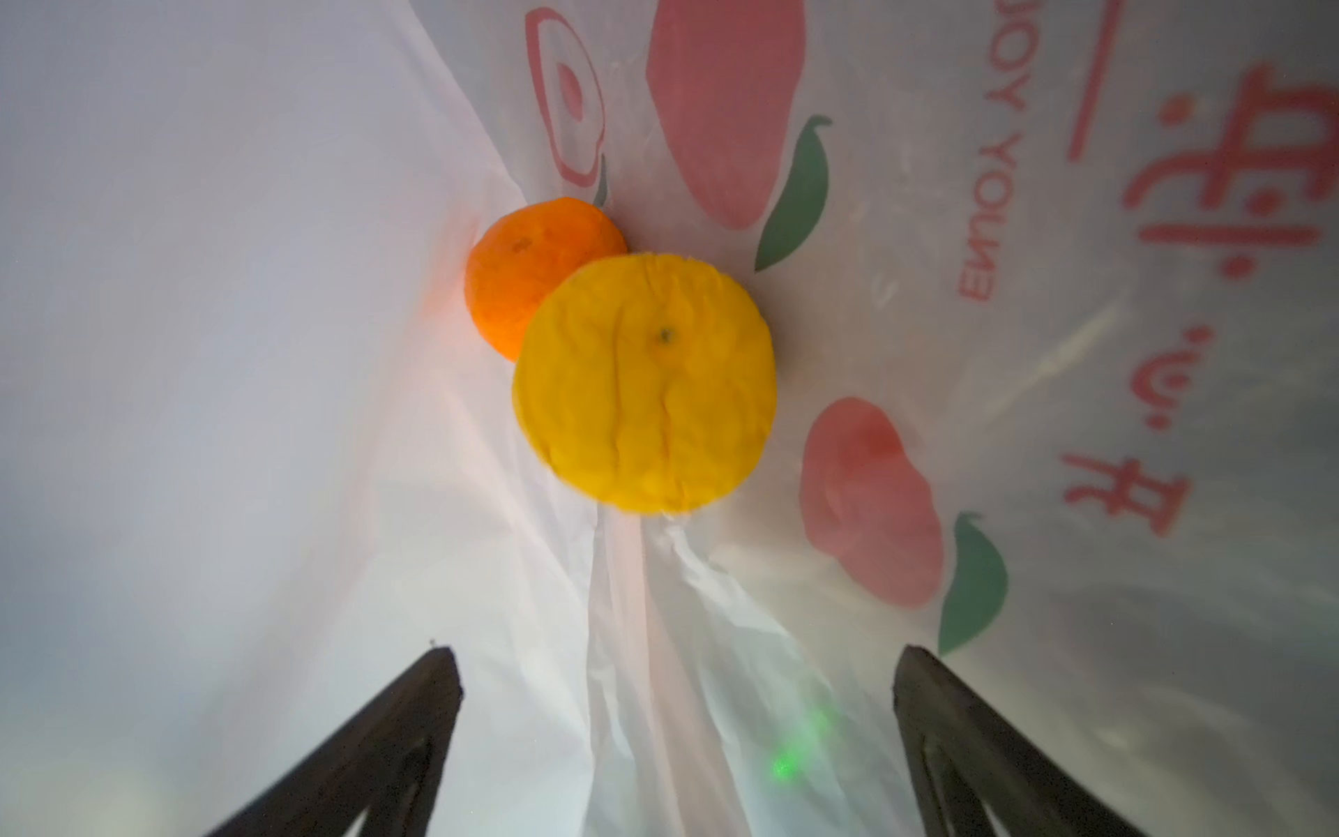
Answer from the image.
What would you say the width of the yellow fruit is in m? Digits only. 0.066
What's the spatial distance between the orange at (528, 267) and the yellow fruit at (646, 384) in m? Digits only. 0.064
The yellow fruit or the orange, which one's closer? yellow fruit
